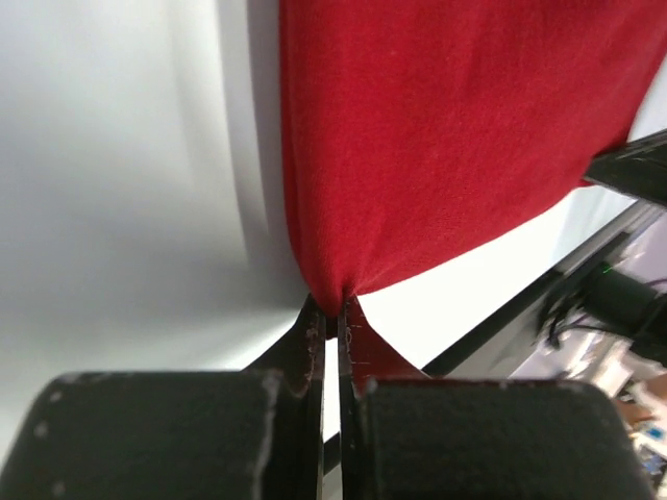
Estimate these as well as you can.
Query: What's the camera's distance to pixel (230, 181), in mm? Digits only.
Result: 103
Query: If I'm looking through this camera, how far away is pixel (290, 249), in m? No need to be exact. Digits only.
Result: 0.13
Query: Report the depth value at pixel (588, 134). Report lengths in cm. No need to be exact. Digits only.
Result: 24
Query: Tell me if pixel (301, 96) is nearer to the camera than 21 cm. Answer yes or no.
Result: yes
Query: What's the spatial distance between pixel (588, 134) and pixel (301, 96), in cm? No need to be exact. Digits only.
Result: 22
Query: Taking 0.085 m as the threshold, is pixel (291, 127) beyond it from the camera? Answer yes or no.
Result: yes
